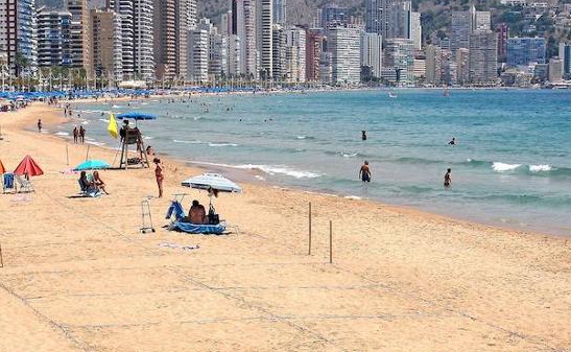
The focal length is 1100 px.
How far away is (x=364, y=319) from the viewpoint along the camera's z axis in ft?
57.1

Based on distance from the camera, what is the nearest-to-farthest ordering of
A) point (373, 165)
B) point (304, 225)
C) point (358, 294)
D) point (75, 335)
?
point (75, 335), point (358, 294), point (304, 225), point (373, 165)

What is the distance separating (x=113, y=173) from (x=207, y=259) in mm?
22145

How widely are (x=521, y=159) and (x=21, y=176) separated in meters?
36.2

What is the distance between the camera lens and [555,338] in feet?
54.7

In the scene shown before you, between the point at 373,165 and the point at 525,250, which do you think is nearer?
the point at 525,250

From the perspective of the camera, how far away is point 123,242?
972 inches

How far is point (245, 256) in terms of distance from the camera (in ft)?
76.0

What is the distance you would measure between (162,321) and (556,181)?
1441 inches

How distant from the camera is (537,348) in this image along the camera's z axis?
15898mm

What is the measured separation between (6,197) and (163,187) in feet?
20.5

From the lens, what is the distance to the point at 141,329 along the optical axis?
16.2m

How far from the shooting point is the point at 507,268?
2344cm

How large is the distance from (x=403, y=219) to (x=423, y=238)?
4.72 meters

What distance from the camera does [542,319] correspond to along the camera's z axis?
18160 millimetres

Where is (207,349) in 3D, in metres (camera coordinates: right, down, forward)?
(-1.08, 2.40, 15.12)

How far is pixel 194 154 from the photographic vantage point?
6795cm

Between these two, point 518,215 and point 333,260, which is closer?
point 333,260

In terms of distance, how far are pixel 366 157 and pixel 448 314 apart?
47.1 m

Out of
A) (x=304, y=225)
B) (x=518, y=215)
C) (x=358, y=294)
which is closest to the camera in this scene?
(x=358, y=294)

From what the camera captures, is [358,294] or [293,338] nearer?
[293,338]

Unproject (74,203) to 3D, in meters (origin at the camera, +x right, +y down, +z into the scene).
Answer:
(-6.27, 0.81, 32.66)

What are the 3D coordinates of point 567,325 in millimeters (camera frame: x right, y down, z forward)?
(4555, 2415, 17771)
